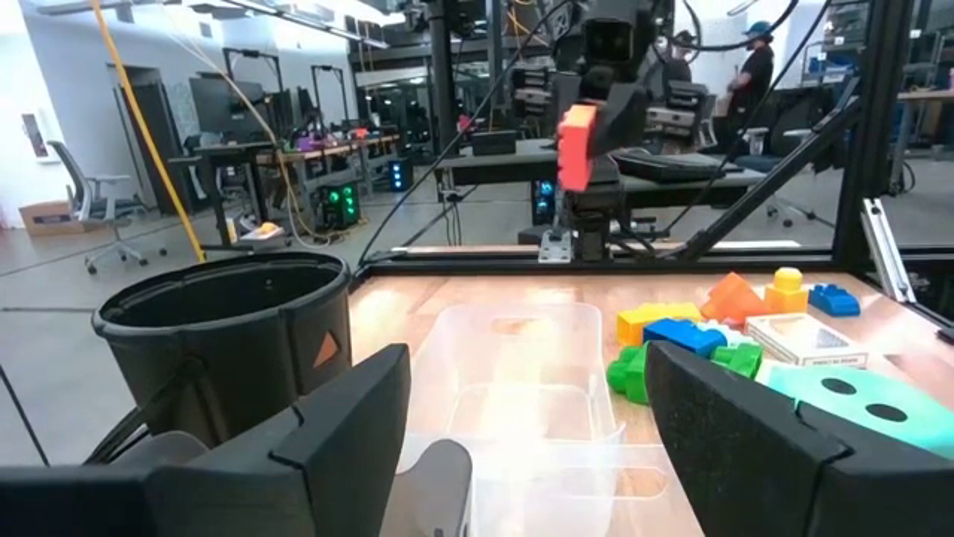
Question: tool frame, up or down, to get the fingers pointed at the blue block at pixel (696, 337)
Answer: Down

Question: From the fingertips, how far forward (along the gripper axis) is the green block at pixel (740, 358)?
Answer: Around 25.0 centimetres

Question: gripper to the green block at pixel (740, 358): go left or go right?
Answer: Right

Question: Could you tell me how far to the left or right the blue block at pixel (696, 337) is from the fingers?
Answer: Right 17.6 centimetres

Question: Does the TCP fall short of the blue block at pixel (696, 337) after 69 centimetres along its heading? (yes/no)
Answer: No

